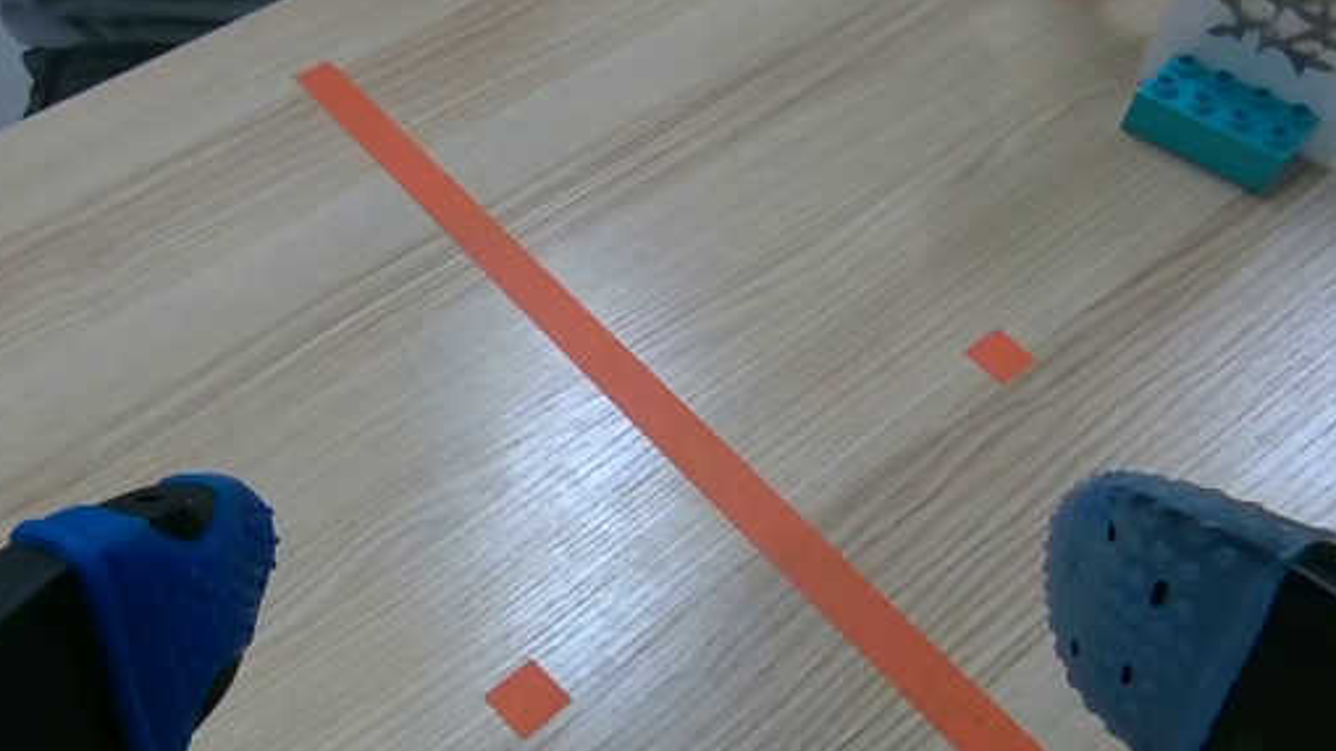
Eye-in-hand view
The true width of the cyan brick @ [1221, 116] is 4 cm.
